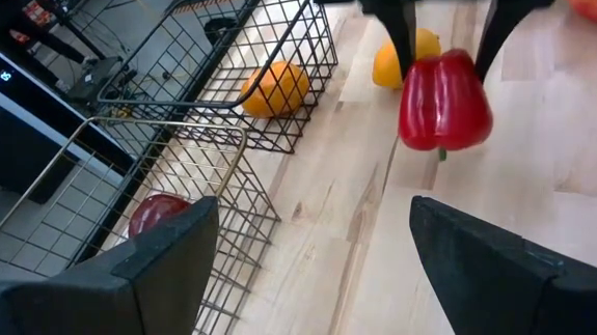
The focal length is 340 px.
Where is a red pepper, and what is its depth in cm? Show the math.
Pixel: (444, 121)
Endpoints: (425, 58), (453, 149)
Apparent size = √((453 - 425)² + (149 - 58)²) = 95 px
True size ≈ 7.2 cm
Depth = focal length × true size / apparent size = 340 × 7.2 / 95 = 25.8 cm
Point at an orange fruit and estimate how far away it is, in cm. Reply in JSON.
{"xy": [276, 87], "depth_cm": 40.6}
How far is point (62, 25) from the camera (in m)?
3.033
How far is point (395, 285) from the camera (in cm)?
27.2
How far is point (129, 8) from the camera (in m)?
3.941
